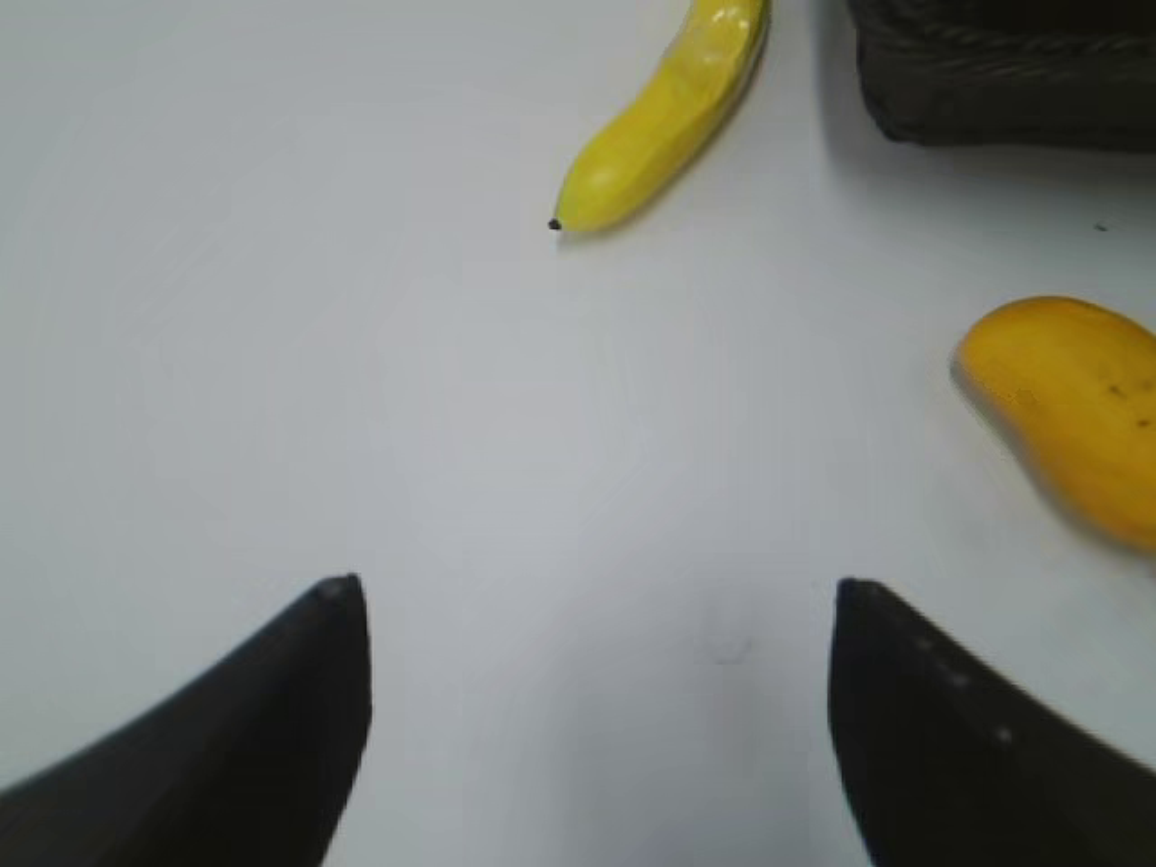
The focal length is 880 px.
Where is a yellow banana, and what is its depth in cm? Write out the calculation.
Position in the image: (660, 118)
Edge pixels: (636, 96), (704, 147)
Apparent span = √((704 - 636)² + (147 - 96)²) = 85 px
True span ≈ 3.5 cm
Depth = focal length · true span / apparent span = 880 · 3.5 / 85 = 36.2 cm
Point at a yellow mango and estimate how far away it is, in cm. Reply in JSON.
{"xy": [1066, 414], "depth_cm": 32.0}
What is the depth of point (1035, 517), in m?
0.354
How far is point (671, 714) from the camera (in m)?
0.349
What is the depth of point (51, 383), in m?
0.387
